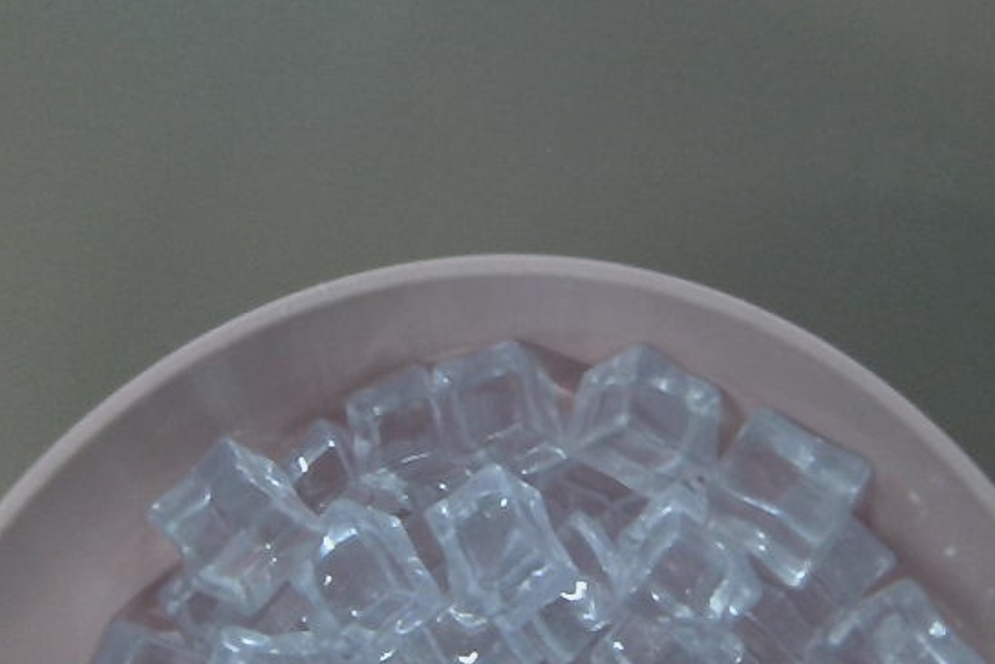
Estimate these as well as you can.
How wide is the ice seen at (787,489), for grasping purposes? Measure in mm. Just the number.
Answer:
26
How far away from the viewer does the ice seen at (787,489) sit? Measure in mm. Just the number.
Answer:
167
